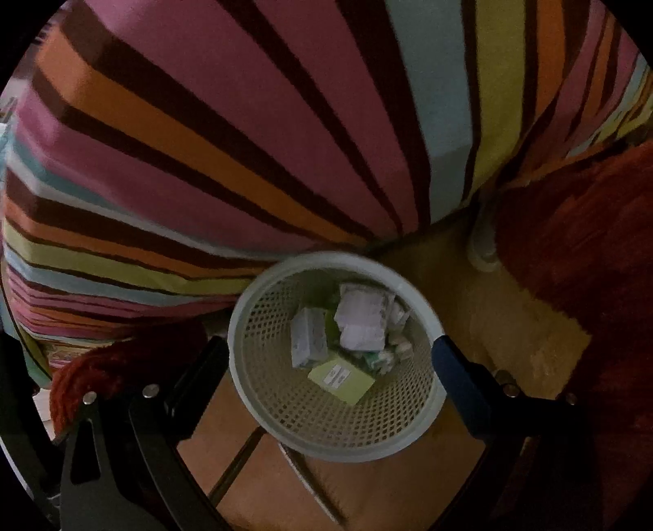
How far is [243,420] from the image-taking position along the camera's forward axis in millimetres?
548

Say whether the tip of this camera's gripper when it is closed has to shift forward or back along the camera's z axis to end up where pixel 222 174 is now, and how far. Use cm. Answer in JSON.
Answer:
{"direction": "back", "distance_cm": 2.8}

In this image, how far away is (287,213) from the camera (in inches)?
6.01

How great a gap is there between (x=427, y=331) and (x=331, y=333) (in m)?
0.175

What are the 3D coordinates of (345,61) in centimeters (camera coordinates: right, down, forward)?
(0.5, -7.2, 6.6)

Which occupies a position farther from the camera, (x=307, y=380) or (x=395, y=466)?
(x=395, y=466)

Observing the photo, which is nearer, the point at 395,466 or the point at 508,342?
the point at 508,342

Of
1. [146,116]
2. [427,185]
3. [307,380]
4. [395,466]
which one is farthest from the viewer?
[395,466]

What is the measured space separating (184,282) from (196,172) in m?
0.138

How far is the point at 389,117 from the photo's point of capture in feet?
0.323

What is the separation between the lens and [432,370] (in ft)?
0.788

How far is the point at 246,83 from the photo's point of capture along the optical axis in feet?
0.208

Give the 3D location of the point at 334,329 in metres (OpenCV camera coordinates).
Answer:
(0.004, 0.094, 0.373)

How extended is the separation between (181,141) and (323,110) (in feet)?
0.188

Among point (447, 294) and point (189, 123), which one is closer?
point (189, 123)

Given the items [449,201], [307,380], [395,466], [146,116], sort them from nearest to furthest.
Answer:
[146,116], [449,201], [307,380], [395,466]

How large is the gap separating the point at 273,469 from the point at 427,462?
0.412 m

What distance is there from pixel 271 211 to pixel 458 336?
0.408 meters

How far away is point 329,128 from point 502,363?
0.498 metres

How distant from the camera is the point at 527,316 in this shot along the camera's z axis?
365 mm

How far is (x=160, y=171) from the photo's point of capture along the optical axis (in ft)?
0.273

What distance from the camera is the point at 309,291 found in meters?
0.377

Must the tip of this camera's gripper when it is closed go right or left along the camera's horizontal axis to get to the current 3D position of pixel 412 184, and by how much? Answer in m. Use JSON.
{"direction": "right", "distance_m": 0.056}

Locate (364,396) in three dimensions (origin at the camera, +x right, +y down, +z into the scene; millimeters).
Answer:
(50, 199, 349)

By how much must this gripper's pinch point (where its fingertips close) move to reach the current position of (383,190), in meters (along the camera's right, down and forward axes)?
(0.034, -0.088, 0.032)

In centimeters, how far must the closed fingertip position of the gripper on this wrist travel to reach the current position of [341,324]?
22.9

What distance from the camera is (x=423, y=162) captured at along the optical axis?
140 mm
